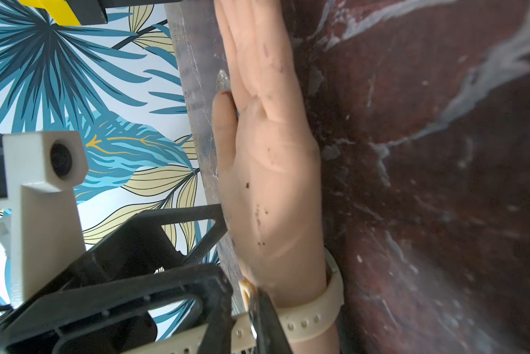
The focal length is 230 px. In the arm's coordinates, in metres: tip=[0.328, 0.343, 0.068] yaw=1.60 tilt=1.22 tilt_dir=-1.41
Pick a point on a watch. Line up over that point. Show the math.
Watch: at (309, 321)
Spot straight below the gripper: (291, 285)
Gap right in the picture ≈ 0.011 m
Gap up in the picture ≈ -0.010 m
Picture right, in the arm's axes = (cos(yaw), sin(yaw)) = (cos(1.60), sin(1.60)) = (-0.029, 1.000)
Picture up, in the arm's axes = (-sin(yaw), cos(yaw)) = (-1.000, -0.029)
Move = gap right × picture right + gap up × picture up = 0.011 × (-0.029, 1.000) + (-0.010) × (-1.000, -0.029) = (0.010, 0.011) m
New position = tip + move = (0.328, 0.343) + (0.010, 0.011) = (0.338, 0.354) m
Distance to move = √(0.010² + 0.011²) = 0.015 m
Lined up to begin with (within 0.02 m)? 0.015 < 0.02, so yes
